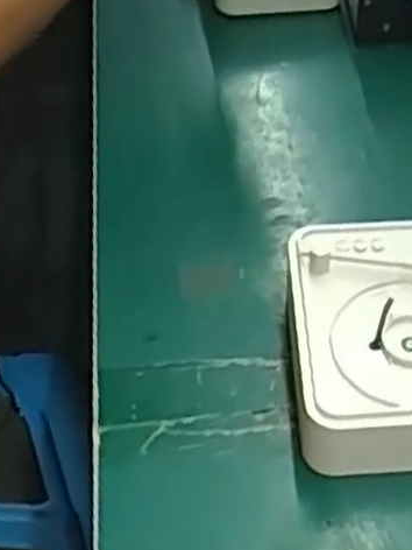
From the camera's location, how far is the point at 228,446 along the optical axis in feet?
1.440

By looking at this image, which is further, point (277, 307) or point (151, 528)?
point (277, 307)

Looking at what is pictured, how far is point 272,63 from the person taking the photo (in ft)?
2.193

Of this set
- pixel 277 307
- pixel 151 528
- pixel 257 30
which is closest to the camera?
pixel 151 528

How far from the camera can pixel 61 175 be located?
688mm

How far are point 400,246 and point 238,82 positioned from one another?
256 millimetres

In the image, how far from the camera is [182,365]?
0.472 m

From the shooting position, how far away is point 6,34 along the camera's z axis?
0.496 m

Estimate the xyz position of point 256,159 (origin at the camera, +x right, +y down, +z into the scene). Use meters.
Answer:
(0.032, -0.073, 0.572)

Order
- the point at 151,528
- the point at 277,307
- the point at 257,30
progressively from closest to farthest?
the point at 151,528
the point at 277,307
the point at 257,30

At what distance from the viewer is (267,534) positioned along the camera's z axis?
40.6 cm

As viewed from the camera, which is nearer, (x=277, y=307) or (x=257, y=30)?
(x=277, y=307)

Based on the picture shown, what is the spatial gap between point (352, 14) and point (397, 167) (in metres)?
0.168

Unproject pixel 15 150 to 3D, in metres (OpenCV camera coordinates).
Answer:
(-0.144, -0.094, 0.716)

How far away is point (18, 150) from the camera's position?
0.716 metres

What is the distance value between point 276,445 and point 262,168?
19.6cm

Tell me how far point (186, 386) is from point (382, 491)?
0.111 m

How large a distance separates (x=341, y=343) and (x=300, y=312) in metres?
0.031

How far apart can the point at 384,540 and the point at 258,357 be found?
117 millimetres

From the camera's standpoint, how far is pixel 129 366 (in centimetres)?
47.4

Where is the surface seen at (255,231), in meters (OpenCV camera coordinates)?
(0.029, -0.026, 0.533)

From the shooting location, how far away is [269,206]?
543mm
